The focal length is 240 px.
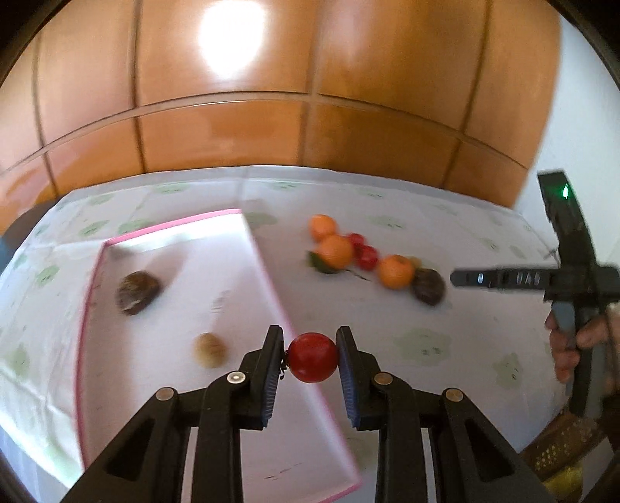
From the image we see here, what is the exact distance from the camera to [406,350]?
8.15 inches

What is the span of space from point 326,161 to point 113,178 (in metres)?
0.542

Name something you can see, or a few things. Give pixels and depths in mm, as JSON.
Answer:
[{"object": "pink-edged tray", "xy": [236, 284], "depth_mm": 234}, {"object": "red fruit", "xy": [313, 357], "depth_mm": 101}, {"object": "dark fruit", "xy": [136, 291], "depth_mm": 180}]

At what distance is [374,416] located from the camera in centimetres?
6.1

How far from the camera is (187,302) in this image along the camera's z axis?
0.687 ft

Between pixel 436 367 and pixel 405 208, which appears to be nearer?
pixel 436 367

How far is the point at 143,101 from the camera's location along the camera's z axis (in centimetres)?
31.5

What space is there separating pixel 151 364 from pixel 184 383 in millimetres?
37

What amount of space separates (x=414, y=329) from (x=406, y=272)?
62mm

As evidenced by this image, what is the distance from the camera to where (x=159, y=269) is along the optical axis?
0.233 metres

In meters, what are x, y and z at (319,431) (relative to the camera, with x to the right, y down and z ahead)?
(0.008, 0.119, 0.145)

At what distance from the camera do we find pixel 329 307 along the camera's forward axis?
233 millimetres

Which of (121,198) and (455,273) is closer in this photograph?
(455,273)

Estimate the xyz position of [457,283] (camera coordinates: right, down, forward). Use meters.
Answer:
(0.145, 0.013, 0.200)

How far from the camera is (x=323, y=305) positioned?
9.21 inches

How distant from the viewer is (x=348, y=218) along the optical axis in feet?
1.168

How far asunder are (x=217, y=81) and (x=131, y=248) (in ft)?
1.176

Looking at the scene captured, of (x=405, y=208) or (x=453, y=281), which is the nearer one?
(x=453, y=281)
